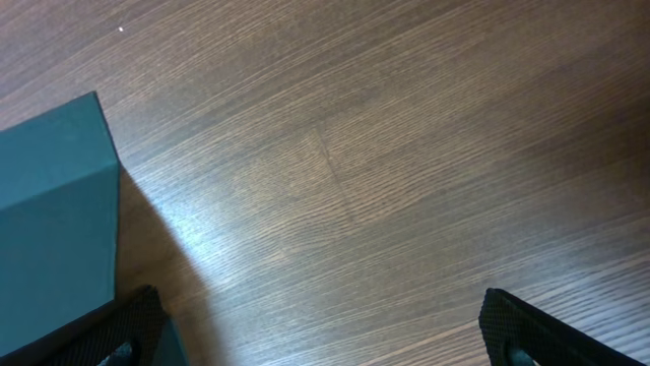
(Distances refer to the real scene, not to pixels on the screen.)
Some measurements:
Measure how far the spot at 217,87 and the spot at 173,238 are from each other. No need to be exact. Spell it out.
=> Sixteen centimetres
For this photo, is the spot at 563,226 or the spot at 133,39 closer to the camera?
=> The spot at 563,226
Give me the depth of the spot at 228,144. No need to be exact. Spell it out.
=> Thirty-two centimetres
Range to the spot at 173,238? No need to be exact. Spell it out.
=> Thirty-three centimetres
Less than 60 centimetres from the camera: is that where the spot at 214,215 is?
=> Yes
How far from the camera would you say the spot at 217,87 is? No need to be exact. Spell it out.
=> Thirty-two centimetres
